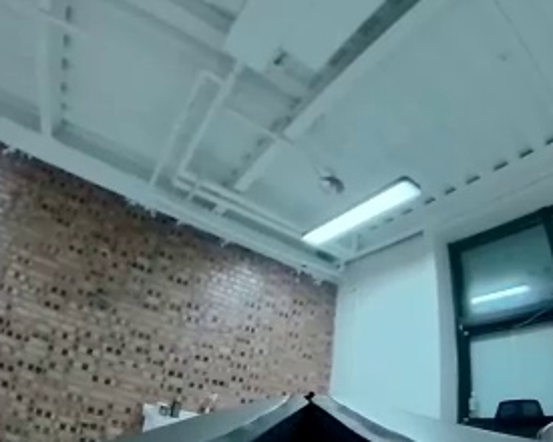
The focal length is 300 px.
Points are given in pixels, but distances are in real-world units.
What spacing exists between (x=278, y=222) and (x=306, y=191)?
0.404 meters

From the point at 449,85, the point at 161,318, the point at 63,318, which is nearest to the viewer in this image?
the point at 449,85

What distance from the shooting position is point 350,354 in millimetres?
2915

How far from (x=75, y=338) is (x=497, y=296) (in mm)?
3468

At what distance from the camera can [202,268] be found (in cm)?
282.4

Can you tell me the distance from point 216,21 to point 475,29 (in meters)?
1.520

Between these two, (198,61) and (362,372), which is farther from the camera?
(362,372)

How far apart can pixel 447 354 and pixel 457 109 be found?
1910 millimetres

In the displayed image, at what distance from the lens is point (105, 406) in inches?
75.81

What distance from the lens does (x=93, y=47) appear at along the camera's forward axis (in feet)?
6.327

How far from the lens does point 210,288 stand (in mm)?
2787

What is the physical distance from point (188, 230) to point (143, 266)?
0.560 metres

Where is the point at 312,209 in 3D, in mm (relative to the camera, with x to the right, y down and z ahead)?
(378, -118, 3164)

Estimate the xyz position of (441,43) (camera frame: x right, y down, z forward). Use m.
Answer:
(0.949, -1.075, 1.531)

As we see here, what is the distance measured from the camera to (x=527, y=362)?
170.6 cm

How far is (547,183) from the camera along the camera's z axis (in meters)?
1.895

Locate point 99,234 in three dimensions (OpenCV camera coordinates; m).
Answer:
(-1.524, 0.095, 2.453)

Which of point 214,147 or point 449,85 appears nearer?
point 449,85

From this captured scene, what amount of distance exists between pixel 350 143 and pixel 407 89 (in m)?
0.625

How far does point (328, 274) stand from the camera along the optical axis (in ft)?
11.438

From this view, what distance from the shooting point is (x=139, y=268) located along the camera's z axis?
252.4 centimetres

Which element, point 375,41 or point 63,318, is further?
point 63,318

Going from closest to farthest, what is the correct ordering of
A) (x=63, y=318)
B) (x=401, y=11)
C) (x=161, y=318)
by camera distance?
(x=401, y=11) → (x=63, y=318) → (x=161, y=318)
